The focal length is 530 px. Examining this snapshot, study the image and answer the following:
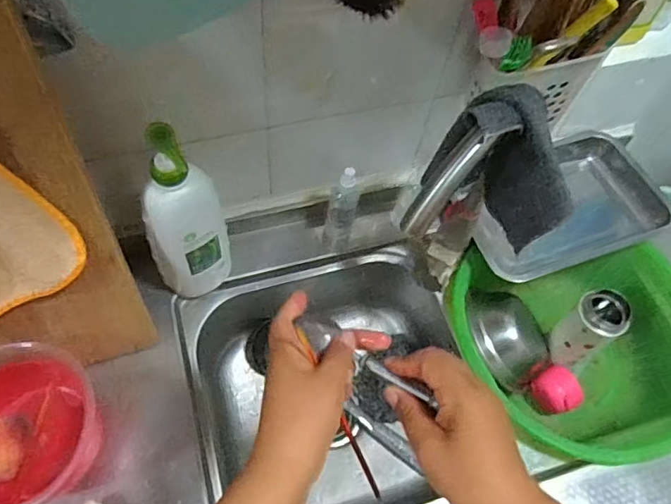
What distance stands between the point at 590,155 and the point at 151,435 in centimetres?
77.0

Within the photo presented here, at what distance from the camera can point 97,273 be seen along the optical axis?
554mm

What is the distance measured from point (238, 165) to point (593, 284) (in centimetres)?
60.3

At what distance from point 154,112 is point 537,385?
643 millimetres

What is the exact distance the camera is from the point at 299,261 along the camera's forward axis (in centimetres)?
78.3

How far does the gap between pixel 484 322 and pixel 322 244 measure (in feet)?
0.841

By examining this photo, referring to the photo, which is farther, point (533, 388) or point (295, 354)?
point (533, 388)

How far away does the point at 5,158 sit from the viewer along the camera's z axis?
0.424m

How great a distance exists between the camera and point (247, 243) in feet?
2.468

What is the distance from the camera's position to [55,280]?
0.519 meters

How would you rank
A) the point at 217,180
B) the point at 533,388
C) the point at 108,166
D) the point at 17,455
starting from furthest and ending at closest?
1. the point at 533,388
2. the point at 217,180
3. the point at 108,166
4. the point at 17,455

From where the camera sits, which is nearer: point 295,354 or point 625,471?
point 295,354

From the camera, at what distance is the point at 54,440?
1.934 feet

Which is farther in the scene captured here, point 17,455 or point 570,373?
point 570,373

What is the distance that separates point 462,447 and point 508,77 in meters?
0.420

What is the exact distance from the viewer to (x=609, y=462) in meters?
0.671

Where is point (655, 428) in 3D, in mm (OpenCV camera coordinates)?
(440, 242, 735)

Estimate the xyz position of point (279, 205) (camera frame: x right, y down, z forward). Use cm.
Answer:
(-8.0, -6.7, 75.0)

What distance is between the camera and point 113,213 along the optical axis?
63.2 centimetres

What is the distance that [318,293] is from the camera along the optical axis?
918 millimetres

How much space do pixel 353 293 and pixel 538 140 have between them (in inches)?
20.30

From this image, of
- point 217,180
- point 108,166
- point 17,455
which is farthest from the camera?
point 217,180

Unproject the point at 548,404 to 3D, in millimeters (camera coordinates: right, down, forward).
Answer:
(305, 217, 760)
